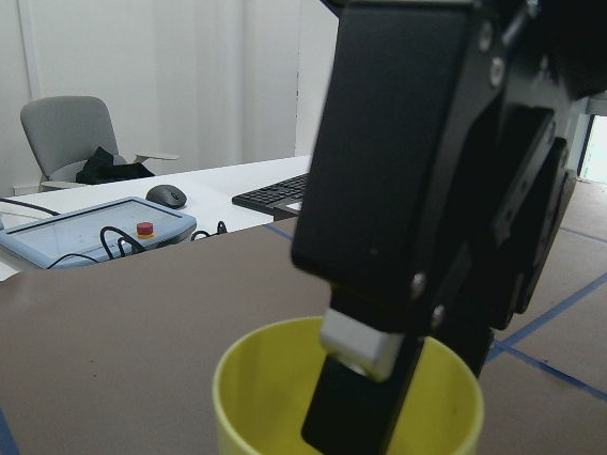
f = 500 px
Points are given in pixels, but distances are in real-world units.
Operator: Based on this photo, what's the distance between the spot at <130, 263> and the spot at <99, 50>? Round it.
Robot: 80 in
Operator: What's the length of the vector from the spot at <430, 124> to the spot at <68, 351>? Round it.
Robot: 17 in
Operator: Please tell me the depth of the spot at <99, 50> as seen from the camera. Round it.
Robot: 91 in
